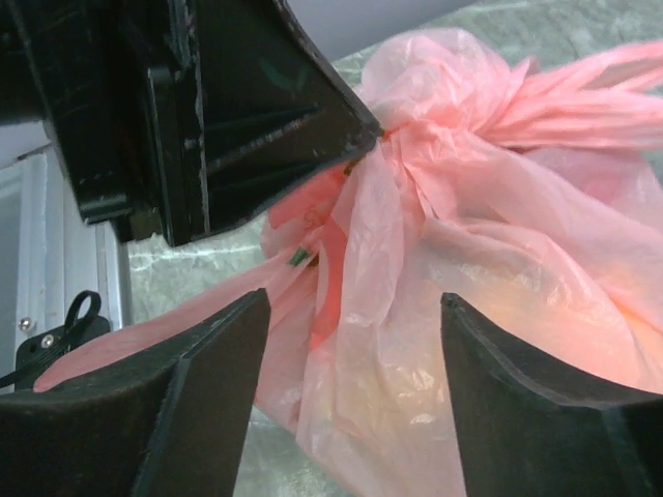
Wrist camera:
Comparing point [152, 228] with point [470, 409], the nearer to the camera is point [470, 409].
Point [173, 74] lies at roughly 9.5 centimetres from the camera.
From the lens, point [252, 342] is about 12.8 centimetres away.
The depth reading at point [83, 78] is 9.1 centimetres.
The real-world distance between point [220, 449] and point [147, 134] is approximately 7.2 centimetres.
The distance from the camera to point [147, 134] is 10.4 centimetres.
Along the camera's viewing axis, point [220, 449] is 10.2 centimetres out.
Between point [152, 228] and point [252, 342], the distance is 4.0 centimetres.
